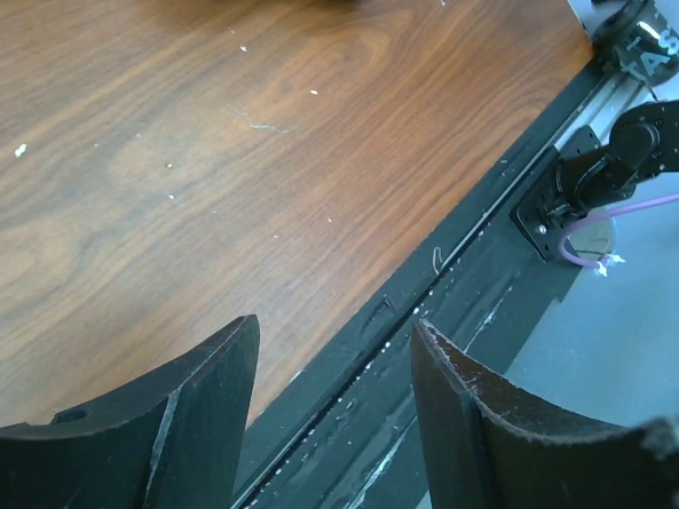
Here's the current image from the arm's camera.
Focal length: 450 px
Comparing how far the spot at pixel (614,180) and the spot at pixel (80,412) are from the camera, the farther is the spot at pixel (614,180).
Measured from the camera, the closer of the spot at pixel (279,475) and the spot at pixel (320,167) is the spot at pixel (279,475).
The estimated distance from the spot at pixel (287,396) to the spot at pixel (80,412) is 26.4 cm.
The segment joining the spot at pixel (279,475) and the spot at pixel (320,167) has a length of 23.5 cm.
The spot at pixel (287,396) lies at roughly 32.8 cm from the camera.
The spot at pixel (426,41) sits 45.2 cm from the camera.
